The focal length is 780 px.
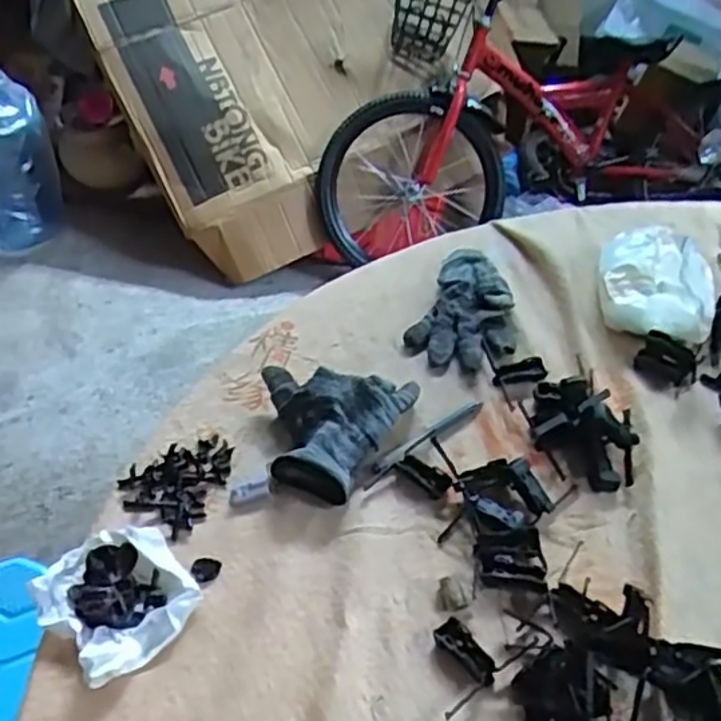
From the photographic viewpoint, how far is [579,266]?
858 mm

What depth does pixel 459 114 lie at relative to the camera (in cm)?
213.1

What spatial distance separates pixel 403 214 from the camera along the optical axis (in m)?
2.26

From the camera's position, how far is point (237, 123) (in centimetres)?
219.5

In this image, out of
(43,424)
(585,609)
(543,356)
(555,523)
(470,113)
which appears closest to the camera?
(585,609)

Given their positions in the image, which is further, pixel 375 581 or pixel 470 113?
pixel 470 113

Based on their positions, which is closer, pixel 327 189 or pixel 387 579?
pixel 387 579

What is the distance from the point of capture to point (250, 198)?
7.053ft

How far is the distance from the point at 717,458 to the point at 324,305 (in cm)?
39.2

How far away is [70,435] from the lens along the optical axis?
1.79 m

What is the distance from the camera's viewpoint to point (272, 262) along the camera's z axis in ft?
7.31

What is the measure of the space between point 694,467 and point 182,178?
6.355 feet

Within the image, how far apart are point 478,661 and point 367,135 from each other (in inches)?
74.23

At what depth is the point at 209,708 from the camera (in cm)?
50.2

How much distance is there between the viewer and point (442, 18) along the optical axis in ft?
7.12

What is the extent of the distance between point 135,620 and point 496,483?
11.67 inches

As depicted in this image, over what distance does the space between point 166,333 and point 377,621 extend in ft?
5.43

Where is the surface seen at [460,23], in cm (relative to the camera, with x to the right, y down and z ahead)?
(27.2, -91.9, 218.3)

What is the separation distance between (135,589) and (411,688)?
0.21 meters

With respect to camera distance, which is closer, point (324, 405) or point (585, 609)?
point (585, 609)

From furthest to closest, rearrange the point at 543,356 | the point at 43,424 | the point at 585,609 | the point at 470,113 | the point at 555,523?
the point at 470,113
the point at 43,424
the point at 543,356
the point at 555,523
the point at 585,609

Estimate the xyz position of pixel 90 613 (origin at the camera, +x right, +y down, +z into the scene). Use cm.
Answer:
(-18.7, 17.5, 52.7)

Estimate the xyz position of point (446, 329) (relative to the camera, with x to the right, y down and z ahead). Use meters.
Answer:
(0.082, -0.029, 0.762)
